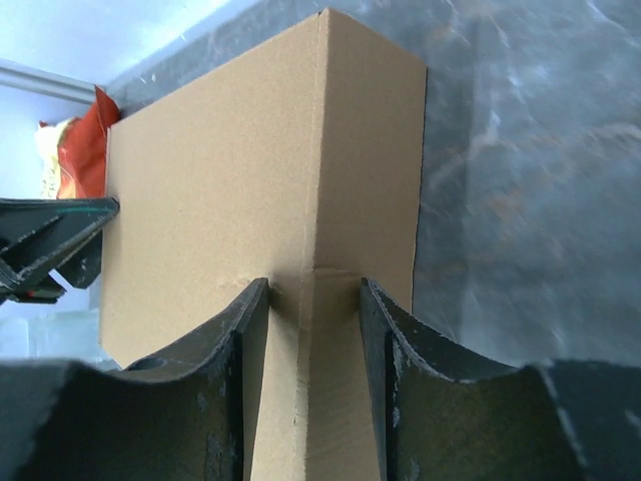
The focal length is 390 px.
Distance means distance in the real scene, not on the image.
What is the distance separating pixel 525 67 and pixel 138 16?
1.196ft

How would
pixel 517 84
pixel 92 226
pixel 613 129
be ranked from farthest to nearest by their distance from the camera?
pixel 92 226 → pixel 517 84 → pixel 613 129

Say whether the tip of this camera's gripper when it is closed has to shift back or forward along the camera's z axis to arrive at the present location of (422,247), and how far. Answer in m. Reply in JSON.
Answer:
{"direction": "forward", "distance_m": 0.023}

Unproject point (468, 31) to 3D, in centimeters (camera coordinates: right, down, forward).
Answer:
(6.1, -8.6, 15.9)

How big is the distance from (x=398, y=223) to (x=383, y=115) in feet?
0.14

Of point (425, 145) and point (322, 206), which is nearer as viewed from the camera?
point (322, 206)

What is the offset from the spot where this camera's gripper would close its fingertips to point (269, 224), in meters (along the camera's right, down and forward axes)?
(-0.017, -0.024, 0.003)

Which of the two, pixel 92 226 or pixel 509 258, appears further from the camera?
pixel 92 226

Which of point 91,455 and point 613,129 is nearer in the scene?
point 91,455

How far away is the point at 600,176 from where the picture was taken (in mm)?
124

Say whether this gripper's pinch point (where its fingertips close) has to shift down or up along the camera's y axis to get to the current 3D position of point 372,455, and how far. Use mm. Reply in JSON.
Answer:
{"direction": "down", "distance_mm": 66}

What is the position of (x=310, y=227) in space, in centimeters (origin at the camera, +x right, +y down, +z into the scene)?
(-0.3, -0.5, 13.5)

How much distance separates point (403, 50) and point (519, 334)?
0.395ft

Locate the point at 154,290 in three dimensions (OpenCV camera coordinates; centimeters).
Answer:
(-9.9, 3.0, 23.6)

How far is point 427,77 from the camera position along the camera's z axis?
0.17 m

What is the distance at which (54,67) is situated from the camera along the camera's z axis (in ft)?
1.75

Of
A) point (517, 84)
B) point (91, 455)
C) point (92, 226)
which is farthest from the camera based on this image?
point (92, 226)

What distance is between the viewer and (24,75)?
0.57 metres

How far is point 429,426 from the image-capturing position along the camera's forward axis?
6.0cm

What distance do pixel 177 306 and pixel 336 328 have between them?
0.11m

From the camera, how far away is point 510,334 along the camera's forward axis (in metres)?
0.14

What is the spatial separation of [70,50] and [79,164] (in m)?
0.14

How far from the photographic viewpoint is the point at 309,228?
5.34 inches

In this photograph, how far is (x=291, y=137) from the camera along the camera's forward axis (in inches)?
5.71

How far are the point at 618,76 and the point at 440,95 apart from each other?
0.207 feet

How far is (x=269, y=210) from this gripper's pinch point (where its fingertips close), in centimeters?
3.4

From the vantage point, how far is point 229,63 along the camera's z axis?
18.1 cm
